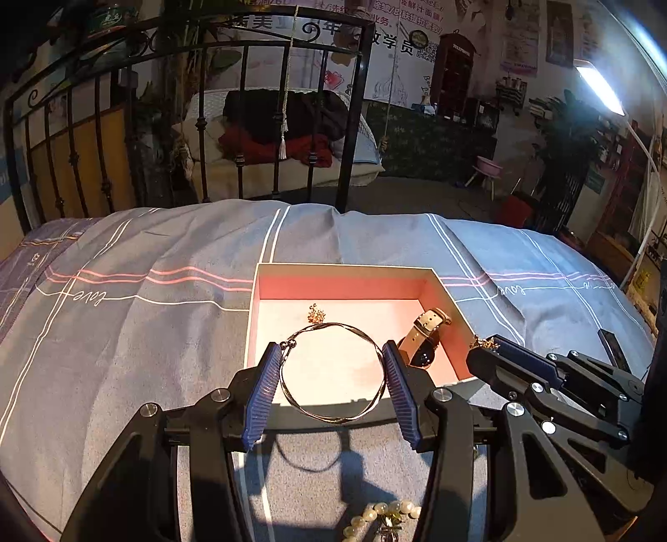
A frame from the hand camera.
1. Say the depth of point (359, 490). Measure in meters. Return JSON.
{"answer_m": 0.135}
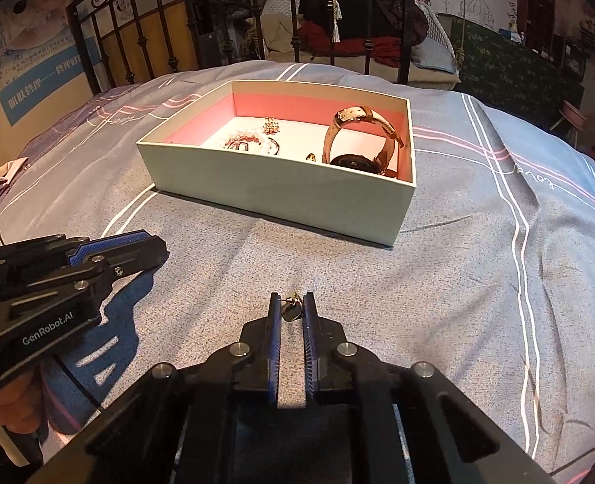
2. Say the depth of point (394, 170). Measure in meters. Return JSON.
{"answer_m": 0.201}
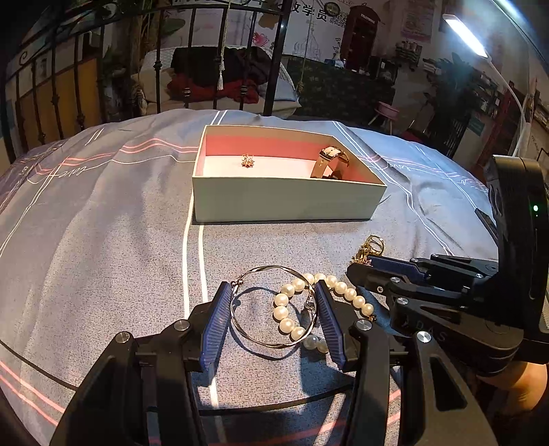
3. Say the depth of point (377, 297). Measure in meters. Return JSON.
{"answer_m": 0.156}
